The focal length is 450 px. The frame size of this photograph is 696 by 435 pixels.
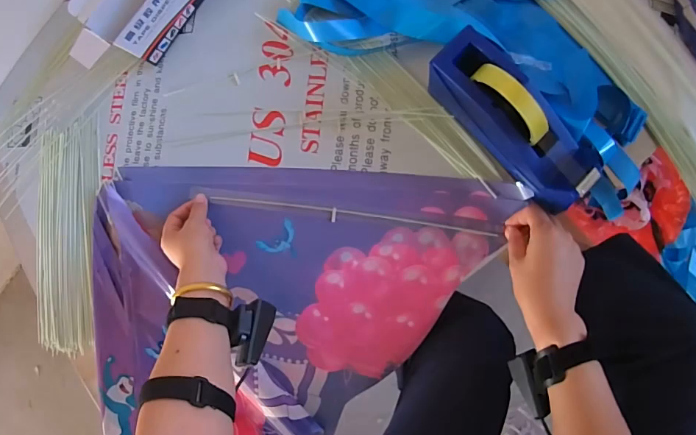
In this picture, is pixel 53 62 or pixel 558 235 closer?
pixel 558 235

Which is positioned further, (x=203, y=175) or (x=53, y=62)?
(x=53, y=62)

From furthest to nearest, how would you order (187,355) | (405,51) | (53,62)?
(53,62), (405,51), (187,355)

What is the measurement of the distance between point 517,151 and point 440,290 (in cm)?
18.0

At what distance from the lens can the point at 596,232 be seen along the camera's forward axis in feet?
2.668

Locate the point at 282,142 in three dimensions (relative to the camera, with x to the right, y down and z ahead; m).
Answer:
(-0.080, -0.095, 0.557)

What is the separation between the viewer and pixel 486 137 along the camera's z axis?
47.8cm

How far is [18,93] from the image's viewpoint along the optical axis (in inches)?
26.63

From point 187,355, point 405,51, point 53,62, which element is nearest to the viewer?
point 187,355

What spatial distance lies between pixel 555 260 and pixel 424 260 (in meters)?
0.161

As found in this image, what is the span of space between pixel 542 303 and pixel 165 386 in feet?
1.147

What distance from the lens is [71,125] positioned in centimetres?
62.1

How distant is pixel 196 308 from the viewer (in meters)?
0.423

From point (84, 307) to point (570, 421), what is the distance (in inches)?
26.39

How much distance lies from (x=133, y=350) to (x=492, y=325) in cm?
48.8

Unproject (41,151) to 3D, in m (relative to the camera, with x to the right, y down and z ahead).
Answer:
(-0.511, -0.127, 0.640)

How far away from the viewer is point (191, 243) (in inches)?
19.08

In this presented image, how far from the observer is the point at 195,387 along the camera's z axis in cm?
34.9

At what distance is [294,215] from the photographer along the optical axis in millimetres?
549

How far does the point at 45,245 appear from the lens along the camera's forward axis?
2.036 ft

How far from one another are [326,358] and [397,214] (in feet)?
0.634

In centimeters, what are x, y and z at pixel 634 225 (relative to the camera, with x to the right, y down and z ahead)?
(59.5, -0.2, 79.6)
